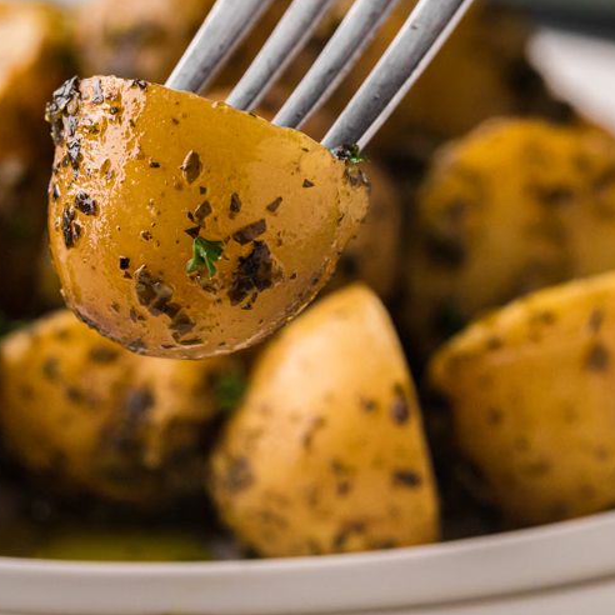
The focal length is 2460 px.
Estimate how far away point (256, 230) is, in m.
0.273
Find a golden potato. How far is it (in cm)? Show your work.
Pixel: (189, 219)
Edges: (54, 176), (336, 260)
Size in the image = sqrt((336 - 54)^2 + (260 - 176)^2) = 294 px
Physical size ≈ 3.3 cm
Distance = focal length * physical size / size in the image = 2460 * 3.3 / 294 = 27.6 cm
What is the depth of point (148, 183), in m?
0.273
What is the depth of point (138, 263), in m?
0.274
